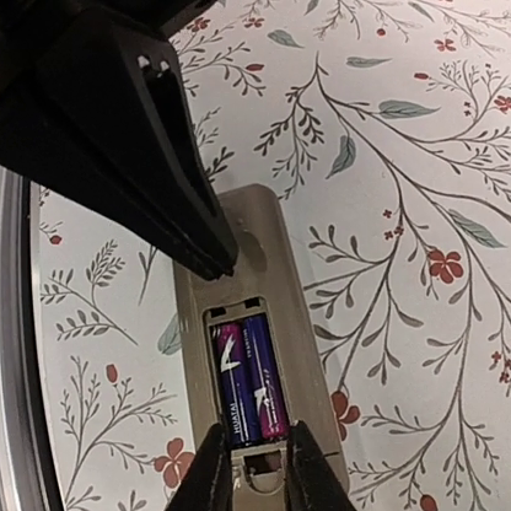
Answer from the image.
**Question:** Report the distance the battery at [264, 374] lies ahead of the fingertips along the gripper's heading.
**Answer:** Looks like 3.7 cm.

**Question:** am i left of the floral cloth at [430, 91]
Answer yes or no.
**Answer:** yes

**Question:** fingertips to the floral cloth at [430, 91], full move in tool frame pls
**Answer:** It's 9.6 cm to the right, 6.4 cm up and 15.3 cm forward in the gripper's frame.

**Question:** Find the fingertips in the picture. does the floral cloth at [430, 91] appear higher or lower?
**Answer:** The floral cloth at [430, 91] is higher in the picture.

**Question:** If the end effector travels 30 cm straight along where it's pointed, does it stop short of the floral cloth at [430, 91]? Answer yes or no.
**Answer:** no

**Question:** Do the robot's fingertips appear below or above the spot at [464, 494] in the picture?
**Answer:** The robot's fingertips appear above the spot at [464, 494] in the picture.

